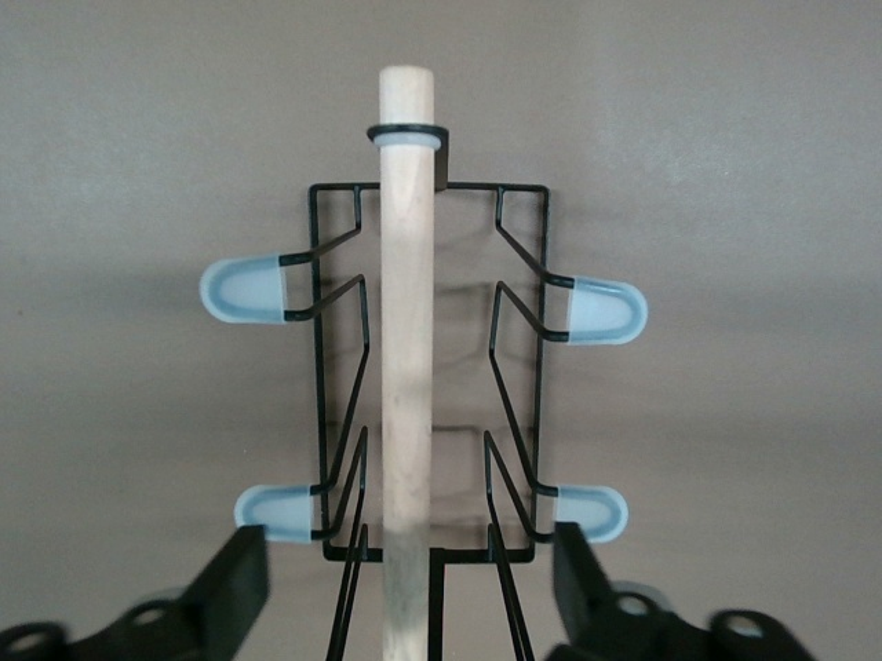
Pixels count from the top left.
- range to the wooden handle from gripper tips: 128 mm
